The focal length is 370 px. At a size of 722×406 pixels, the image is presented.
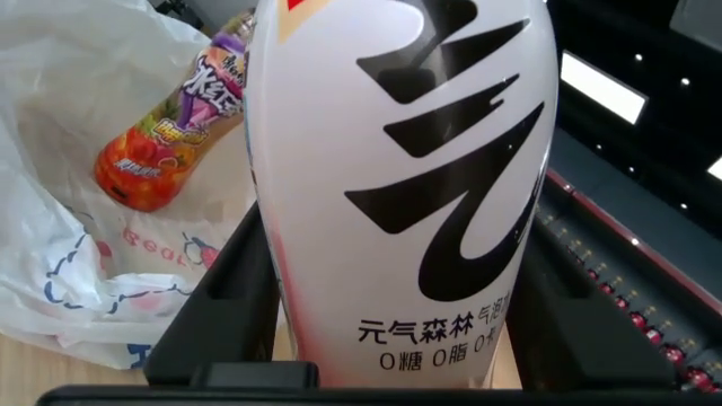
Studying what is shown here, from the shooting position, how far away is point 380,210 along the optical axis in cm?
6.5

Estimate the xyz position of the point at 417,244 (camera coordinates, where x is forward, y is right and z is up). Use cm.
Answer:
(6.8, 1.1, -0.8)

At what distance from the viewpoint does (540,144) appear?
68 millimetres

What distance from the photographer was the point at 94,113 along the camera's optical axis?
32.1cm

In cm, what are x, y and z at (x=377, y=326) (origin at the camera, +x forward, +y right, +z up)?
(7.7, 0.4, -2.6)

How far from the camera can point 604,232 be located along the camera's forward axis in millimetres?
2585

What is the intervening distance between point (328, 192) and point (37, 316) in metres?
0.172

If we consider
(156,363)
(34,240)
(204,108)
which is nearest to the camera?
(156,363)

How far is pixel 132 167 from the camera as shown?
0.290 meters

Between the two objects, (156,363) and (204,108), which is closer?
(156,363)

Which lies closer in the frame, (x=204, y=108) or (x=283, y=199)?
(x=283, y=199)

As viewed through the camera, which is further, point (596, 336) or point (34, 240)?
point (34, 240)

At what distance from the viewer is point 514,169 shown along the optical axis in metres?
0.067

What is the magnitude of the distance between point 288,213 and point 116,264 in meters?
0.241

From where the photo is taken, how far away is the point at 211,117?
290mm

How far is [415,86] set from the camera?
0.057 metres

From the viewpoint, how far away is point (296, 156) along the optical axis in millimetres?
62

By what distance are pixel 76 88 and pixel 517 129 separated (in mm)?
366

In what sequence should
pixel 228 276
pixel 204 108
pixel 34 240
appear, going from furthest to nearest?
pixel 204 108
pixel 34 240
pixel 228 276

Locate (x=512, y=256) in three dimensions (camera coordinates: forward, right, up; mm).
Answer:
(78, 33, -12)

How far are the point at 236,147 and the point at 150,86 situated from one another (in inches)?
3.62

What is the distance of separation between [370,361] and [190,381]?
3.7cm

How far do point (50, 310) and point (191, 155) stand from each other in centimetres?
16.8
